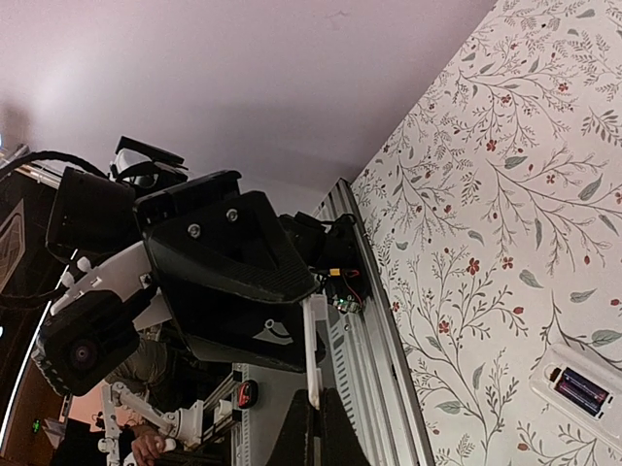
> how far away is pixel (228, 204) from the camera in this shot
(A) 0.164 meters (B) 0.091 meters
A
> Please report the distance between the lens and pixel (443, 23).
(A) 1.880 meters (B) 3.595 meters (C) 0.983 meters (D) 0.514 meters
D
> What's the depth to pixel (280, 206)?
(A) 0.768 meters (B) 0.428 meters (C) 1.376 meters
A
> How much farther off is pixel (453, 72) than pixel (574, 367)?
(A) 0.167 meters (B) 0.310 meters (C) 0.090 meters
B
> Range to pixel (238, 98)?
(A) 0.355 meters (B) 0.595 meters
B
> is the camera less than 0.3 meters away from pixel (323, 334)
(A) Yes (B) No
B
